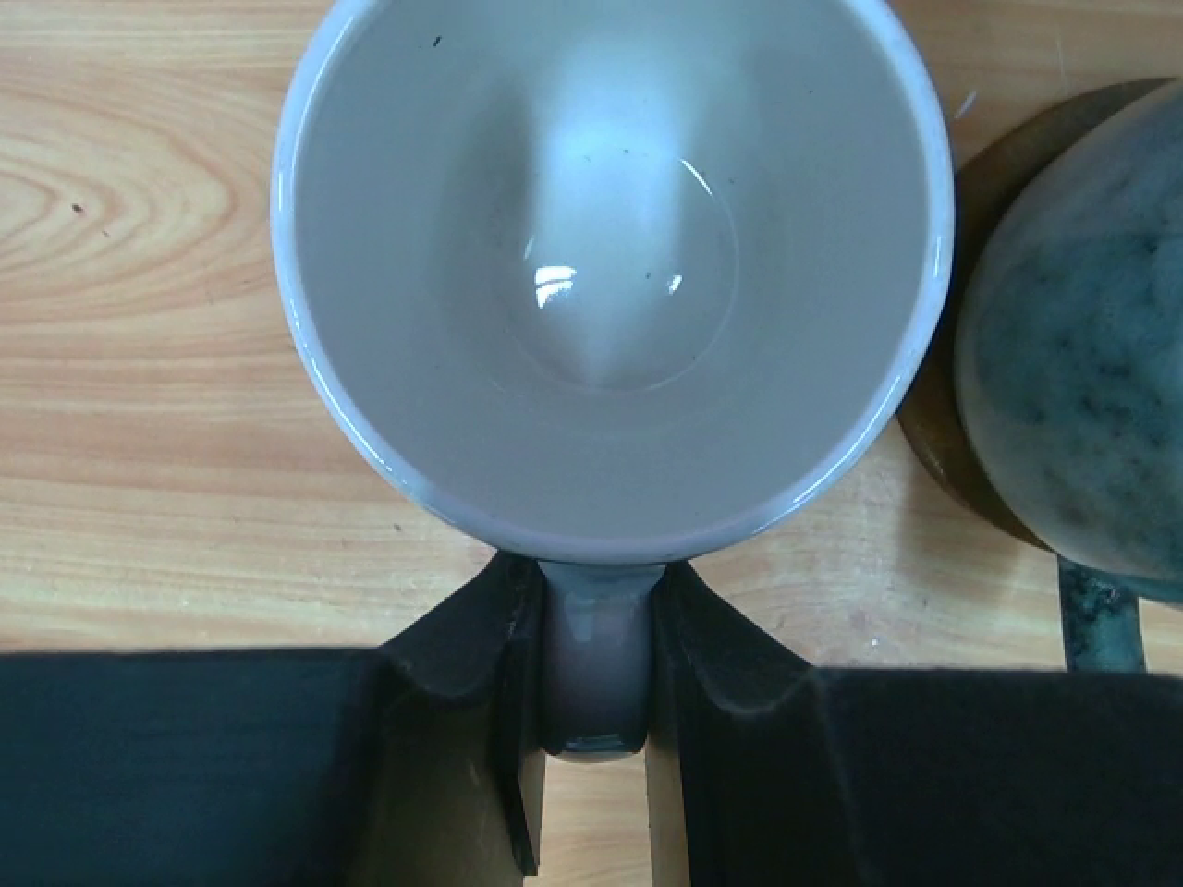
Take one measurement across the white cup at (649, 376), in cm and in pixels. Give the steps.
Physical size ~ 7.1 cm
Opposite edges: (311, 376), (912, 376)
Size in pixels = 912 - 311 = 601 px
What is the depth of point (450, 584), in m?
0.19
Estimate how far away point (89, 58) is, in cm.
18.1
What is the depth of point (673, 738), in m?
0.08
